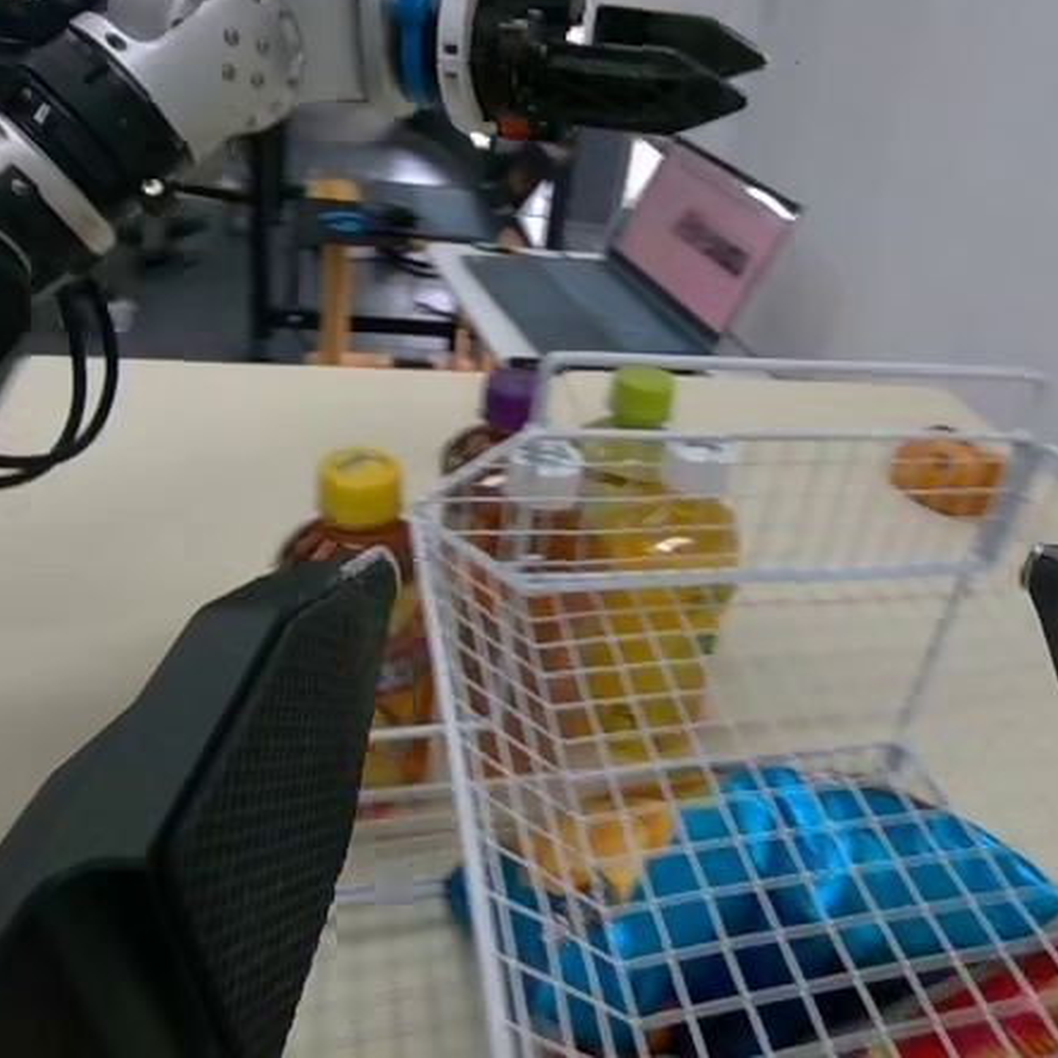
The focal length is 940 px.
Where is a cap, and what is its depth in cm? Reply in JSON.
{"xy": [359, 478], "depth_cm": 32.3}
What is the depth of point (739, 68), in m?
0.40
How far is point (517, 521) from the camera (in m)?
0.32
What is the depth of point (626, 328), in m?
1.15
